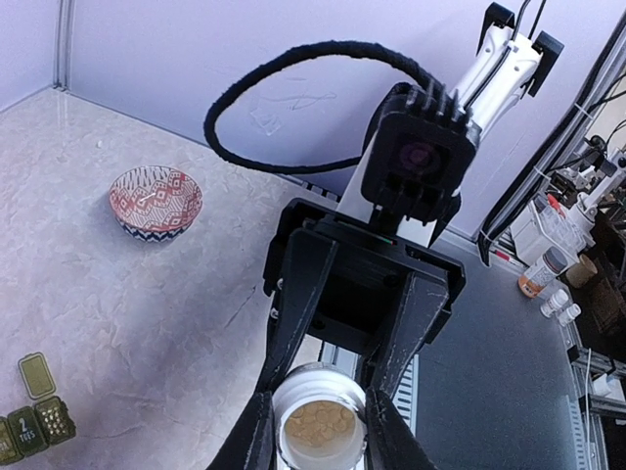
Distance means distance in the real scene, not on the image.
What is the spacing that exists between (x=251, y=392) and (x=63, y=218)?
1.062ft

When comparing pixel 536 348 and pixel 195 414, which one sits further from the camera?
pixel 536 348

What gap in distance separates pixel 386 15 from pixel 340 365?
513mm

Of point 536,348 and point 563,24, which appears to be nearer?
point 563,24

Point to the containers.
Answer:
(34, 428)

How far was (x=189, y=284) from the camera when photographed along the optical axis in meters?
0.384

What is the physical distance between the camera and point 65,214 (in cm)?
37.5

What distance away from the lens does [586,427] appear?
1.343 feet

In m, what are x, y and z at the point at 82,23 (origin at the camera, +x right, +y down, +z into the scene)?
(-0.503, -0.462, 0.531)

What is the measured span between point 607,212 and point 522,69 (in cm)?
402.8

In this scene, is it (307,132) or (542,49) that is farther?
(307,132)

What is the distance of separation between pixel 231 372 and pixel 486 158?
554 mm

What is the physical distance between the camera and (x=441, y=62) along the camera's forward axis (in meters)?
0.493

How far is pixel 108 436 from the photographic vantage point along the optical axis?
234mm

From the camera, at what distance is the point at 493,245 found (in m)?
0.697

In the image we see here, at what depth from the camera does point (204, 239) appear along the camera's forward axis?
0.440 m

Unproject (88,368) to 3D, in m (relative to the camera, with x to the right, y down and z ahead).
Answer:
(-0.219, 0.129, 0.269)

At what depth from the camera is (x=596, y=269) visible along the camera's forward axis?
248.8 cm
